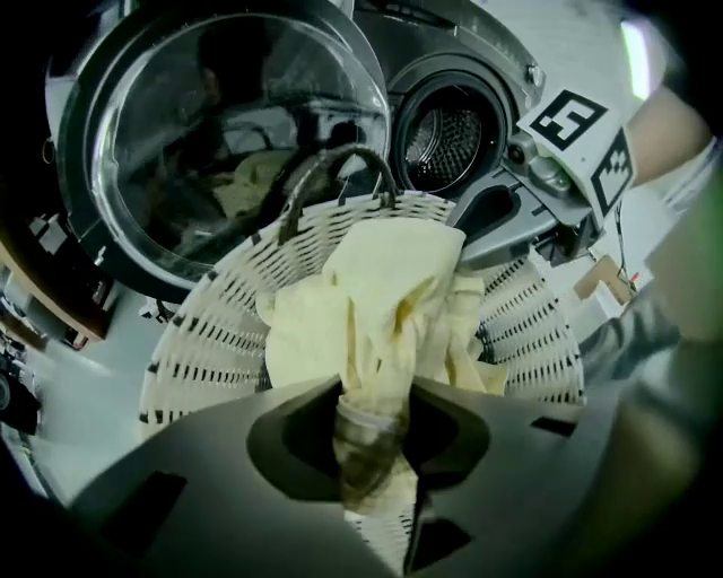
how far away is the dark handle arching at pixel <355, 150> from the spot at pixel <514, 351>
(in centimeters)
34 cm.
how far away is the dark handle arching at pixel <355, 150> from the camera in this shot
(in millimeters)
124 mm.
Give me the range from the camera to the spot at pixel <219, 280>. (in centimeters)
10 cm.
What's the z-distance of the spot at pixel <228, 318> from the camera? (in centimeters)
12 cm.
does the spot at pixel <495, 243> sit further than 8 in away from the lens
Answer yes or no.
No.
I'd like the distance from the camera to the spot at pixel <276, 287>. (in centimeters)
16 cm.
